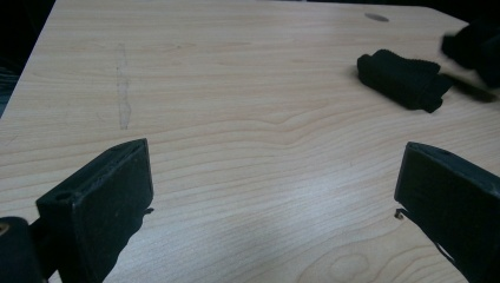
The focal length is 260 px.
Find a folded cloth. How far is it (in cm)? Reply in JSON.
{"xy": [403, 76], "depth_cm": 26.3}
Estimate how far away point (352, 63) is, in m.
0.334
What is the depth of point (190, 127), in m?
0.201
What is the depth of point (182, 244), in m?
0.134
